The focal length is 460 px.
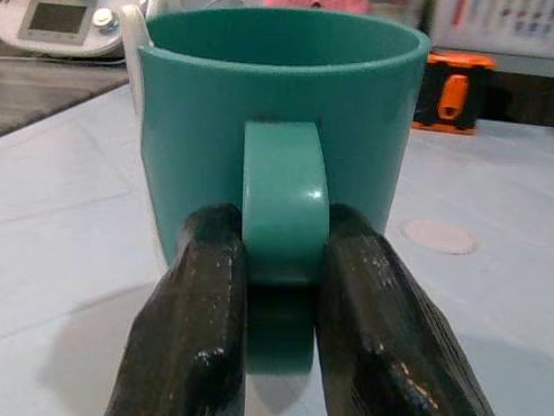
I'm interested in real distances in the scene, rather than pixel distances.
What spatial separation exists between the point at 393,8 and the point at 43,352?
24.05 inches

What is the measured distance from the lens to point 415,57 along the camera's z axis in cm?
11.1

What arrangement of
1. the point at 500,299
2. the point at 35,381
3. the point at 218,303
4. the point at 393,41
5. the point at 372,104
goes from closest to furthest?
the point at 218,303, the point at 372,104, the point at 393,41, the point at 35,381, the point at 500,299

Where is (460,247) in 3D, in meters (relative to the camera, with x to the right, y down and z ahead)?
(0.119, 0.026, 0.303)

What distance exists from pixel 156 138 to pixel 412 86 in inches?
2.56

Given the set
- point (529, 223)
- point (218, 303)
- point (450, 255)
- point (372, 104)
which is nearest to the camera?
point (218, 303)

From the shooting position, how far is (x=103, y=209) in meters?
0.302

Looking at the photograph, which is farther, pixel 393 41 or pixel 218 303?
pixel 393 41

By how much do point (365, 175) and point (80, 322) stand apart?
5.98 inches

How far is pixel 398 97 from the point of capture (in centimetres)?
11.0

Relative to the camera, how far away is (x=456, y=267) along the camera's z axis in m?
0.280

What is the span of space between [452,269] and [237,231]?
0.747ft

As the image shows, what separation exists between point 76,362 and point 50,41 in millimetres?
704

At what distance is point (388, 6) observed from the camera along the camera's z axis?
0.628 m

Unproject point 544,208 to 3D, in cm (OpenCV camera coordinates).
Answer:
(21.7, 0.1, 38.2)

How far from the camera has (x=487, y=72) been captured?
1.741 ft

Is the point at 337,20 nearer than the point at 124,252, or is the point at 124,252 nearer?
the point at 337,20

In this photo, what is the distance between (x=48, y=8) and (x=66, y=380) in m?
0.760

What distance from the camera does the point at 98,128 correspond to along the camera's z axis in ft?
1.524

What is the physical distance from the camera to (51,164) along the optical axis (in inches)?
14.40

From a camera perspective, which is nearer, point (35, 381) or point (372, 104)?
point (372, 104)

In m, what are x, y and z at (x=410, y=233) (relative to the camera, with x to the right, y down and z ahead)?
(0.090, 0.017, 0.315)

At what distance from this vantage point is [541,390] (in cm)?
19.6
